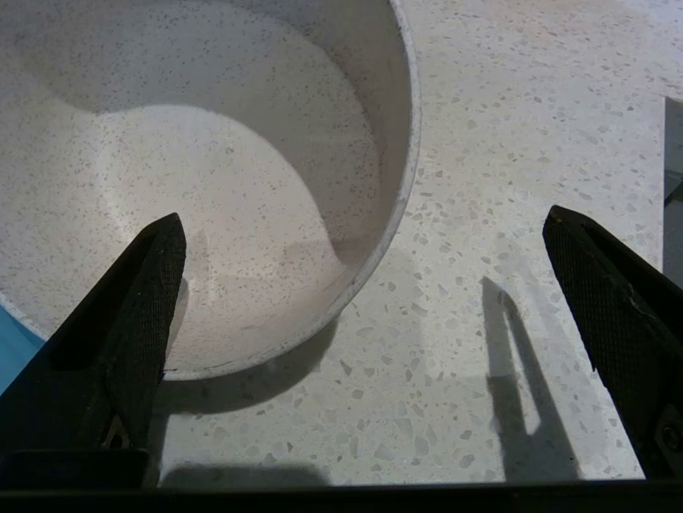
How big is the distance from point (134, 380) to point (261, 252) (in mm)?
73

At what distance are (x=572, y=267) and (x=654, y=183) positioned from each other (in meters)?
0.095

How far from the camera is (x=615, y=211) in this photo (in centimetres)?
17.7

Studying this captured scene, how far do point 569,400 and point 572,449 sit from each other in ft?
0.046

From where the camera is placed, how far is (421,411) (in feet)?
0.442

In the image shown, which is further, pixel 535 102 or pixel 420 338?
pixel 535 102

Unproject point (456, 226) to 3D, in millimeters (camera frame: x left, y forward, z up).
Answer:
(-42, 171, 11)

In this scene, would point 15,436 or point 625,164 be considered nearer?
point 15,436

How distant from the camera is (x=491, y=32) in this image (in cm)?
23.7

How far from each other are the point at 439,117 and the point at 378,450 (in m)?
0.140

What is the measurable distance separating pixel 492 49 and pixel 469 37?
0.014m

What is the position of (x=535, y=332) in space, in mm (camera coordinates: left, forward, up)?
(-62, 150, -24)

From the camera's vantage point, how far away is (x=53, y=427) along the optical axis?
0.070m

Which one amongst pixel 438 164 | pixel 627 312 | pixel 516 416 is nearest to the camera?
pixel 627 312

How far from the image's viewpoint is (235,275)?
0.152m

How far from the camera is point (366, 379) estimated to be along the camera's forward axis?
139 mm

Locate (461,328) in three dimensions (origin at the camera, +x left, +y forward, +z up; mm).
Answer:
(-39, 150, -23)

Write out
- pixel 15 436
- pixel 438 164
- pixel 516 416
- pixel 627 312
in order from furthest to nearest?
pixel 438 164
pixel 516 416
pixel 627 312
pixel 15 436

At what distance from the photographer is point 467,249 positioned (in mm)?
166

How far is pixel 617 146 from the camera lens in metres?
0.196

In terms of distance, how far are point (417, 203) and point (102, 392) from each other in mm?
128

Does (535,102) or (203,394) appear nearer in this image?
(203,394)

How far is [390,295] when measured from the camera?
0.154 meters
